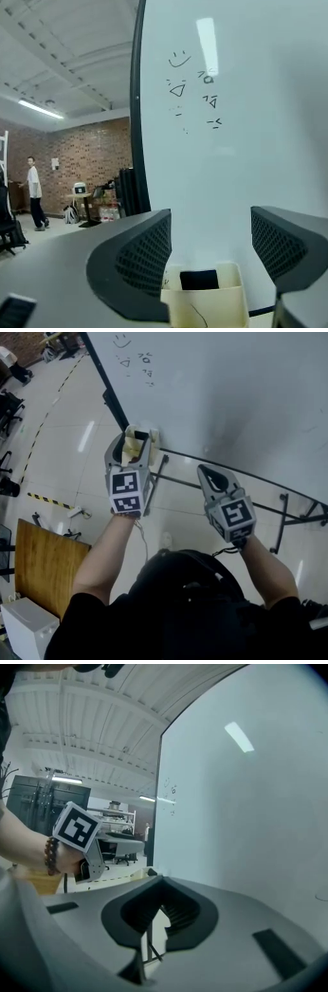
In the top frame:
Measured from the camera, the spot at (x=274, y=184) is 167 millimeters away.
The image puts the spot at (x=286, y=128) at a depth of 155 millimeters.
Along the camera's viewing axis, the spot at (x=85, y=86) is 2628 millimeters out.
